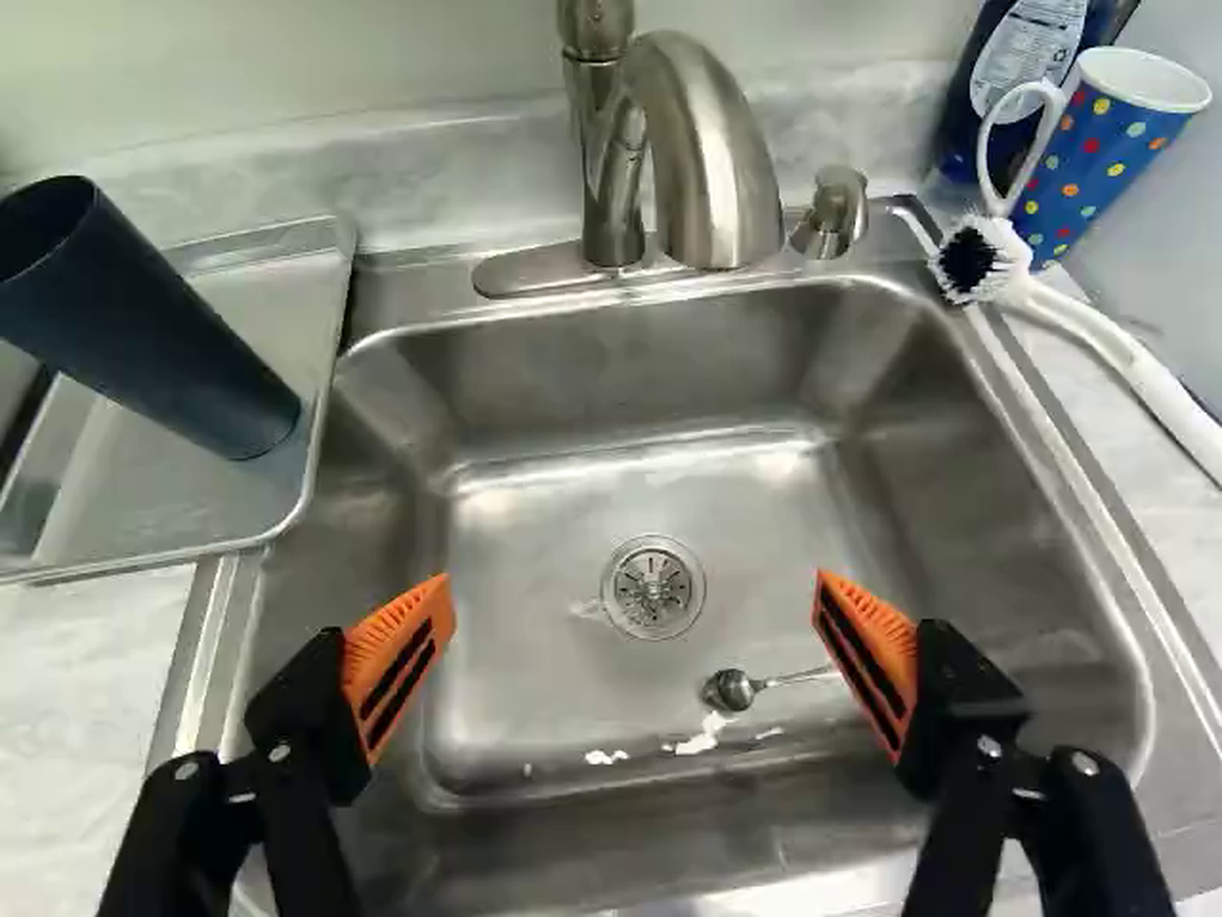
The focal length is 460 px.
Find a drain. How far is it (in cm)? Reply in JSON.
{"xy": [652, 585], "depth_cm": 49.8}
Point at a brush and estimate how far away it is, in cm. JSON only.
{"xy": [1140, 377], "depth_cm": 34.0}
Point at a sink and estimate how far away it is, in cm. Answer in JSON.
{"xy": [965, 428], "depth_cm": 38.0}
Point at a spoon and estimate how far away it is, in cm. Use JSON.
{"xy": [730, 692], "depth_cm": 44.5}
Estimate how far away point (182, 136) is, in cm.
37.9
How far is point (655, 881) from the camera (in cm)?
24.2
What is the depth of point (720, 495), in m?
0.543
